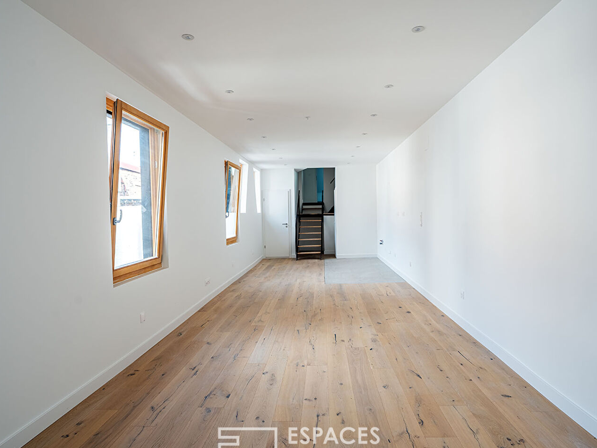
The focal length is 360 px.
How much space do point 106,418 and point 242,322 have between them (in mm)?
2117

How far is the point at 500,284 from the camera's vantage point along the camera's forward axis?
3.05 meters

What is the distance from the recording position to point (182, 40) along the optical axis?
2738mm

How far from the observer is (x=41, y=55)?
2.38 m

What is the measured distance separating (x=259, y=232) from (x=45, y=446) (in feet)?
26.1

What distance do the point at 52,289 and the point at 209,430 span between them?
1.35m

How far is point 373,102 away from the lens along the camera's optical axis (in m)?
4.24

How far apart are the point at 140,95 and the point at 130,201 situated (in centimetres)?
103

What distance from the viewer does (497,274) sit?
10.2ft

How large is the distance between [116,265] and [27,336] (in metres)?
1.11

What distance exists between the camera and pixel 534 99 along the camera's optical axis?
2568 millimetres

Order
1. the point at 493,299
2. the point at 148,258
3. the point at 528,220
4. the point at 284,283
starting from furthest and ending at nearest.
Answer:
the point at 284,283, the point at 148,258, the point at 493,299, the point at 528,220

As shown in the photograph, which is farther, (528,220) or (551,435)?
(528,220)

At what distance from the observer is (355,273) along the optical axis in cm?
769

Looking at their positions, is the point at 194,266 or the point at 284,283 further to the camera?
the point at 284,283

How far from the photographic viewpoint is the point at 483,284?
133 inches

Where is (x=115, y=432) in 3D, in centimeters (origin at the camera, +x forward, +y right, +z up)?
(219, -110, -126)

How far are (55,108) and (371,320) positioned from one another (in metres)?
3.62

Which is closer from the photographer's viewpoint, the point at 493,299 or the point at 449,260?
the point at 493,299

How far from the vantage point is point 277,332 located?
396 centimetres

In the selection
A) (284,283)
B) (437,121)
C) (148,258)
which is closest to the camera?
(148,258)

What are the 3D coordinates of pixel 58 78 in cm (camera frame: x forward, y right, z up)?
(252, -160, 97)

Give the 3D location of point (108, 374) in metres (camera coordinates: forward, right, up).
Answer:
(2.89, -1.51, -1.19)
